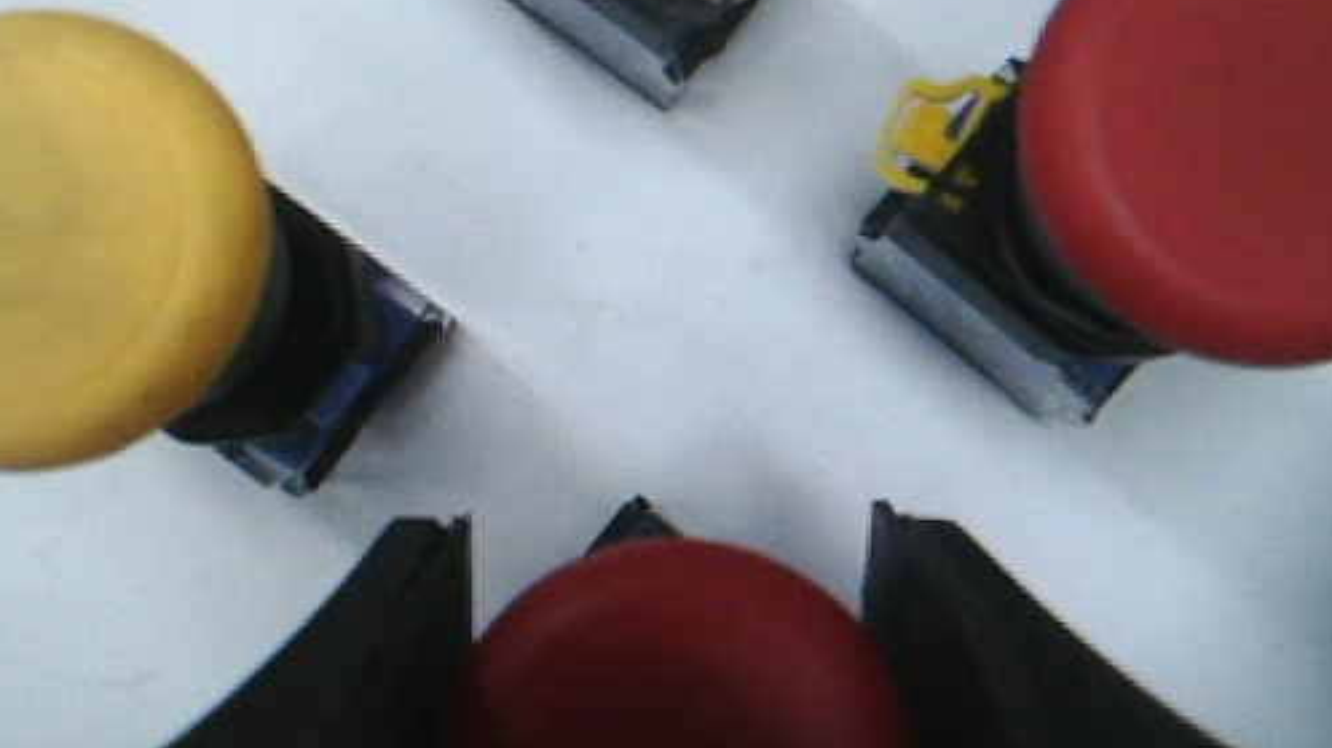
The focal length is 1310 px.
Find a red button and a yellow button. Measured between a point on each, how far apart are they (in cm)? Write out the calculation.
Red button: at (1266, 116), depth: about 10.2 cm
Yellow button: at (38, 218), depth: about 10.5 cm
Difference in the image plane: about 9.6 cm
Depth difference = 10.5 - 10.2 = 0.3 cm
Distance = sqrt(difference in the image plane^2 + depth difference^2) = sqrt(9.6^2 + 0.3^2) = 9.6 cm
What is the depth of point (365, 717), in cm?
8.6
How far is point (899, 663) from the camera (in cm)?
11.7
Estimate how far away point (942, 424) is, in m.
0.17
